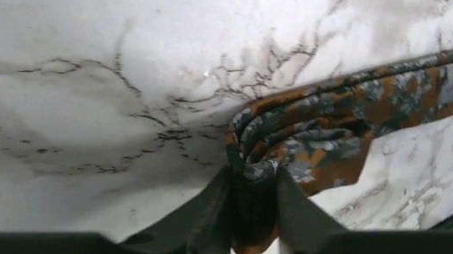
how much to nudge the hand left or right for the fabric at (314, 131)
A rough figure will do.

Estimate: 3 cm right.

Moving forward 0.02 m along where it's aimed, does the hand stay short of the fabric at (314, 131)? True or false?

True

